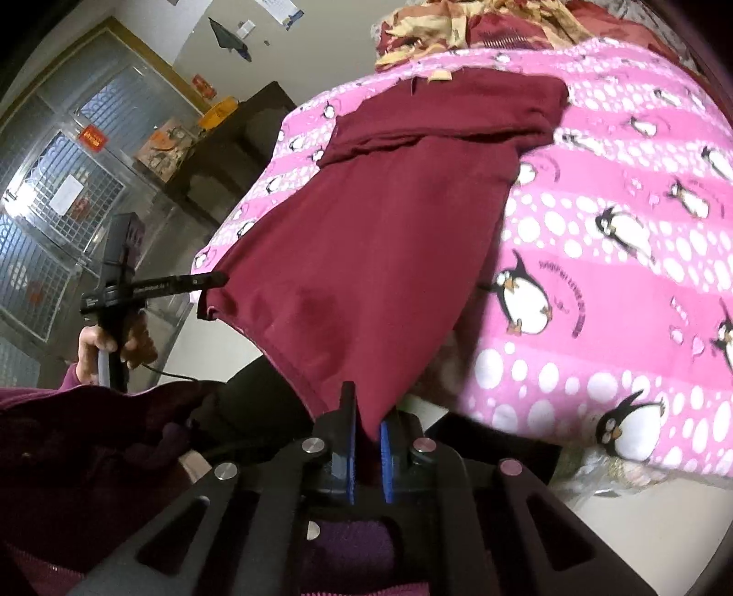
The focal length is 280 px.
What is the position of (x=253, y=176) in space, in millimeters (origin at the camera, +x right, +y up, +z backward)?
(-1046, 1340, -2329)

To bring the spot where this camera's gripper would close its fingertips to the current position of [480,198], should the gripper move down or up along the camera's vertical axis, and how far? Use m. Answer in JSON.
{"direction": "up", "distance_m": 0.134}

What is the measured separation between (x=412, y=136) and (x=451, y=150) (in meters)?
0.09

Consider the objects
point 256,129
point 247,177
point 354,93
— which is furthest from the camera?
point 247,177

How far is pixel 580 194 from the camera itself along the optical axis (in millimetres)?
164

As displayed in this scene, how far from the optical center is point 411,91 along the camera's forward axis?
14.69 inches

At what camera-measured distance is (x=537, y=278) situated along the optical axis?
16.0 cm

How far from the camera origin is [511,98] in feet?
0.78

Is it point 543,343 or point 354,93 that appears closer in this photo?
point 543,343

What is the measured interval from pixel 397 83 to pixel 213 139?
57.24 inches

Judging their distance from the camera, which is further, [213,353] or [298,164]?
[213,353]

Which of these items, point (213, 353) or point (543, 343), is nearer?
point (543, 343)

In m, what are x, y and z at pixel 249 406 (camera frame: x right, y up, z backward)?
(-0.131, -0.106, -0.299)

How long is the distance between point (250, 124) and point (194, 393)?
2.33 m

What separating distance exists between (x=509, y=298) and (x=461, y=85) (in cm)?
37.4

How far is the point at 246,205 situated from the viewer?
0.56 m

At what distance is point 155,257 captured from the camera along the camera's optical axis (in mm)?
1924

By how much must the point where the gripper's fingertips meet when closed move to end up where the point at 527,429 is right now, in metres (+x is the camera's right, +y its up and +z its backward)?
(0.099, -0.032, -0.010)

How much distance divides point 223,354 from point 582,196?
1719mm

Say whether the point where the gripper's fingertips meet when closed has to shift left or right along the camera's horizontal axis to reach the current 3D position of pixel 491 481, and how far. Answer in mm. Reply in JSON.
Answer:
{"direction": "right", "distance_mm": 37}

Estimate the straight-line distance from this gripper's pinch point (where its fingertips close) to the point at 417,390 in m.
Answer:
0.07

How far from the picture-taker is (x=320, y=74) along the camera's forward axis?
1296 millimetres

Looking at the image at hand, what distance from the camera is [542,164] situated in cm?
19.5

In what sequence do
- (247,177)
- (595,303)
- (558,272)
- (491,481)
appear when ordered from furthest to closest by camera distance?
(247,177) → (558,272) → (595,303) → (491,481)

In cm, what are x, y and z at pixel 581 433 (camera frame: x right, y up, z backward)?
(12.7, -6.8, -11.5)

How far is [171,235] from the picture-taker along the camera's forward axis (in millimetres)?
2035

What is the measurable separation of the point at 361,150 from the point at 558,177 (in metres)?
0.29
